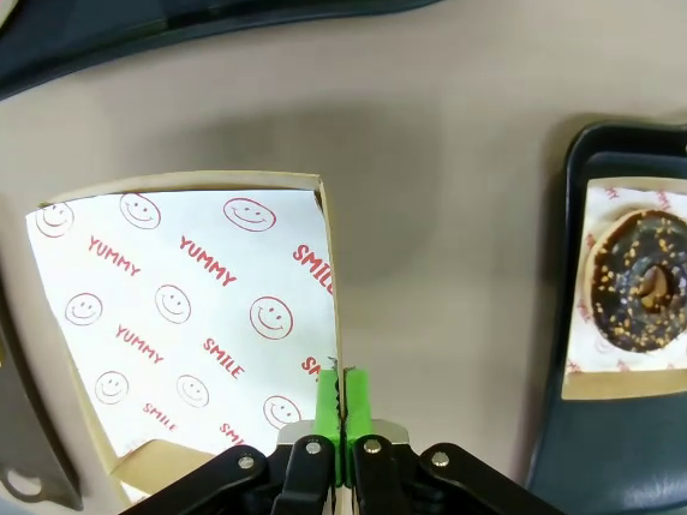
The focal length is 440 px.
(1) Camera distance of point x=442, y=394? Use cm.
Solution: 30.8 cm.
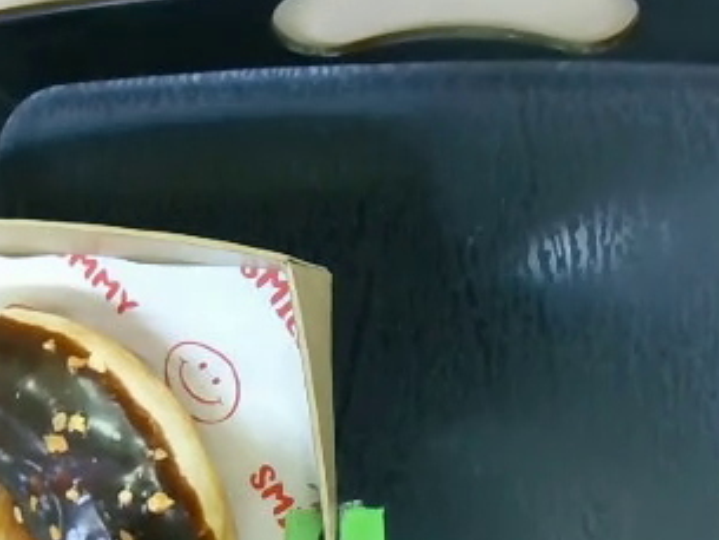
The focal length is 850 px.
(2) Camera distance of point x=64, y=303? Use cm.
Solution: 15.3 cm.
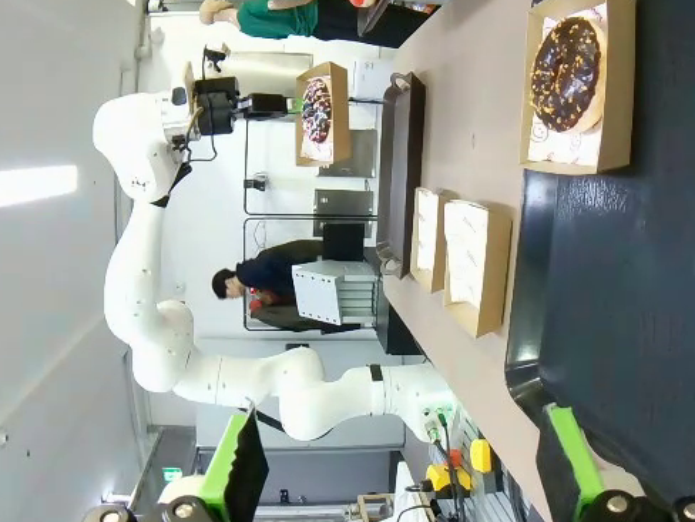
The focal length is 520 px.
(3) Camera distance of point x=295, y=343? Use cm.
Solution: 455.3 cm.
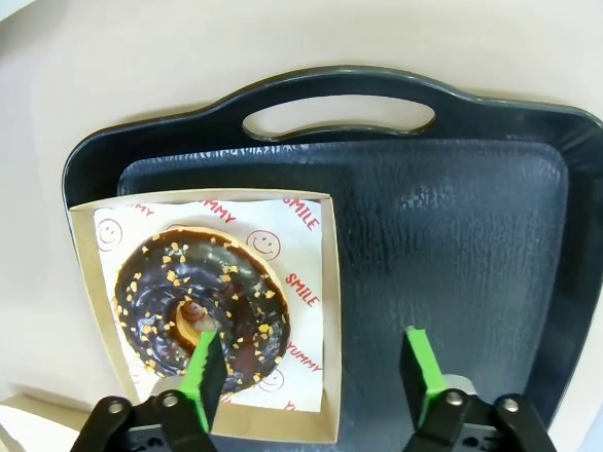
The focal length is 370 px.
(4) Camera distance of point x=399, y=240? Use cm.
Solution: 18.4 cm.
